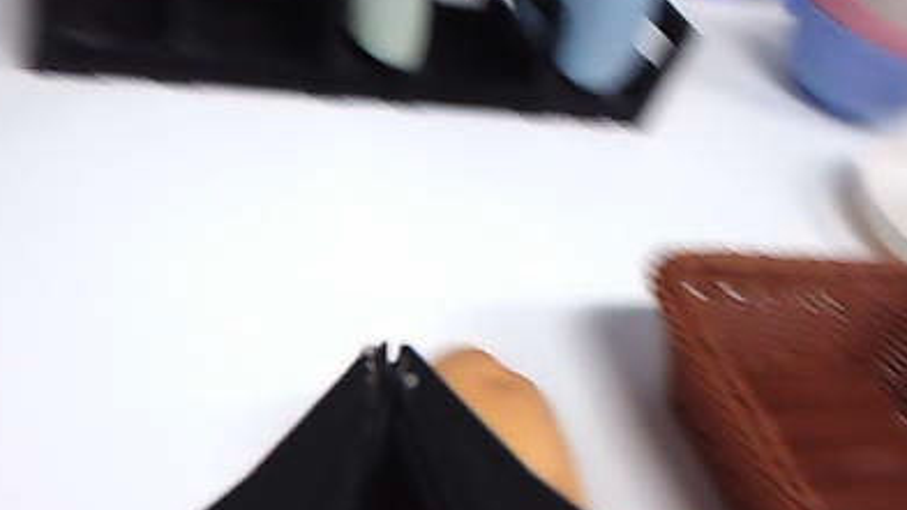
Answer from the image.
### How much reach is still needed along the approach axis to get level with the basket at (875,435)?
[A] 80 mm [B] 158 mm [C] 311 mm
[C]

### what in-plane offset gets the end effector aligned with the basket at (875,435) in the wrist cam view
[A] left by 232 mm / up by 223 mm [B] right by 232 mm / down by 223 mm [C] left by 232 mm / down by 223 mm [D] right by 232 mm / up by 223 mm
[B]

